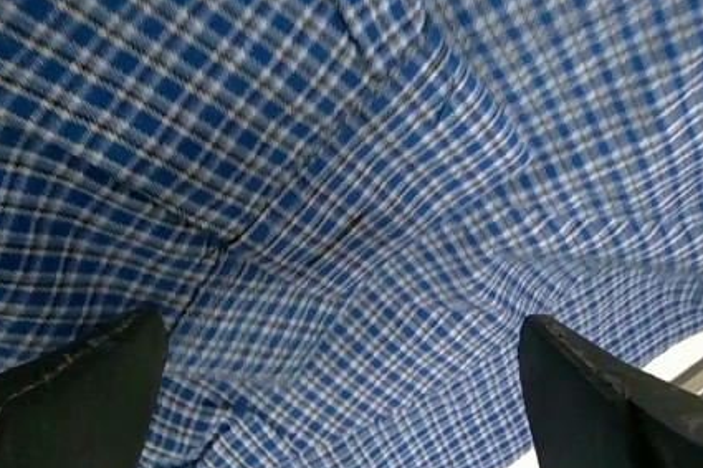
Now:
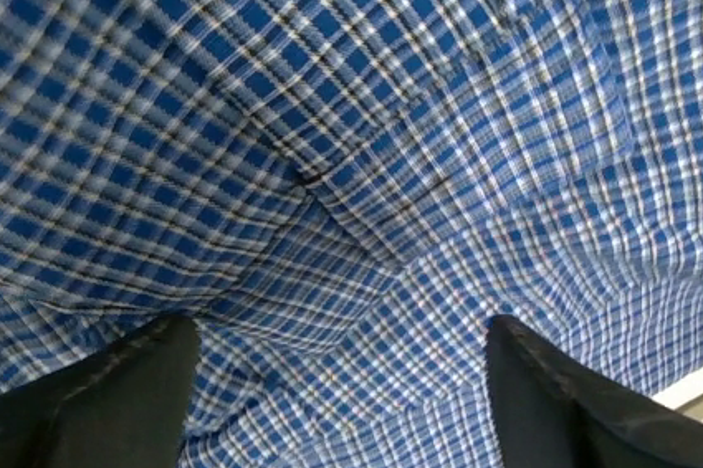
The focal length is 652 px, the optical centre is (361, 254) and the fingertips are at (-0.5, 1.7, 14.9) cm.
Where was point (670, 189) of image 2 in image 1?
[584, 190]
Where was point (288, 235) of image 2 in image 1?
[209, 288]
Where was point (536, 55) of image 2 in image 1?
[413, 99]
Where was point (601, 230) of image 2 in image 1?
[527, 235]
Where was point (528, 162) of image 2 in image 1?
[436, 188]
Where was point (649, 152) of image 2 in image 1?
[557, 160]
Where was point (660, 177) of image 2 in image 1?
[572, 181]
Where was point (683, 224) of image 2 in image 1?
[605, 220]
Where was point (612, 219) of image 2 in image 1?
[536, 223]
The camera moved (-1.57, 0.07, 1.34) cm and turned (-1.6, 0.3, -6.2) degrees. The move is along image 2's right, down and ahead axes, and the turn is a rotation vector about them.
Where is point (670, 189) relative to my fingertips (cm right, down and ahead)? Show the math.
In image 1: (584, 190)
Lens distortion: small
With the camera's turn undone = (584, 190) rotated by (1.6, -0.3, 6.2) degrees = (587, 196)
Parallax in x = 587 − 670 = -83 px
Pixels from centre = 587 − 361 = 226 px
Depth = (focal length × move right − pixels from centre × move ahead) ÷ parallax = (652 × (-1.57) − 226 × 1.34) ÷ (-83) = (-1023.64 − 302.84) ÷ (-83) = -1326.48 ÷ (-83) = 16.0 cm
Right of the camera = (x − centre x) × depth ÷ focal length = (670 − 361) × 16.0 ÷ 652 = 7.6 cm
Down from the camera = (y − centre y) × depth ÷ focal length = (189 − 254) × 16.0 ÷ 652 = -1.6 cm
Offset = (right, down, depth) − fingertips = (7.6, -1.6, 16.0) − (-0.5, 1.7, 14.9) = (8.1, -3.3, 1.1) cm
Between the fingers? no
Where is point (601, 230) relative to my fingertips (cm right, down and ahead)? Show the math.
In image 1: (527, 235)
Lens distortion: small
With the camera's turn undone = (527, 235) rotated by (1.6, -0.3, 6.2) degrees = (526, 235)
Parallax in x = 526 − 601 = -75 px
Pixels from centre = 526 − 361 = 165 px
Depth = (focal length × move right − pixels from centre × move ahead) ÷ parallax = (652 × (-1.57) − 165 × 1.34) ÷ (-75) = (-1023.64 − 221.1) ÷ (-75) = -1244.74 ÷ (-75) = 16.6 cm
Right of the camera = (x − centre x) × depth ÷ focal length = (601 − 361) × 16.6 ÷ 652 = 6.1 cm
Down from the camera = (y − centre y) × depth ÷ focal length = (230 − 254) × 16.6 ÷ 652 = -0.6 cm
Offset = (right, down, depth) − fingertips = (6.1, -0.6, 16.6) − (-0.5, 1.7, 14.9) = (6.6, -2.3, 1.7) cm
Between the fingers? no
